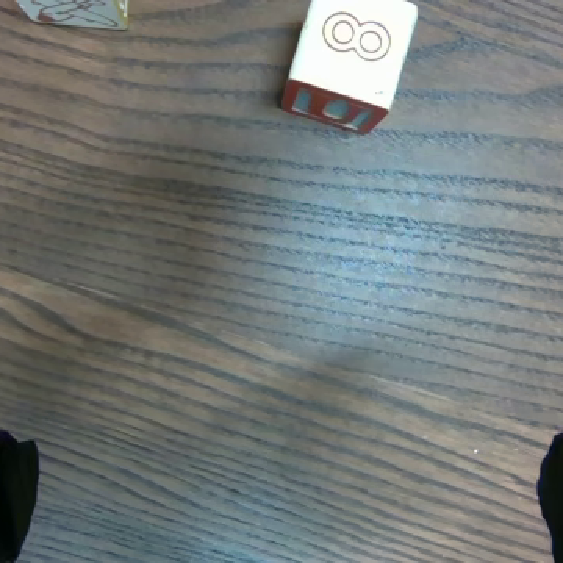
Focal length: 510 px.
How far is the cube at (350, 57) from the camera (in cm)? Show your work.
Real span: about 2.9 cm
Edge pixels: (300, 42), (400, 72)
Span in pixels = sqrt((400 - 300)^2 + (72 - 42)^2) = 104 px
Depth = focal length * real span / span in pixels = 510 * 2.9 / 104 = 14.2 cm
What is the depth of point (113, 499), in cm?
17.1
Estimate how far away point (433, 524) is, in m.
0.178
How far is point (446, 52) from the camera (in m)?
0.173
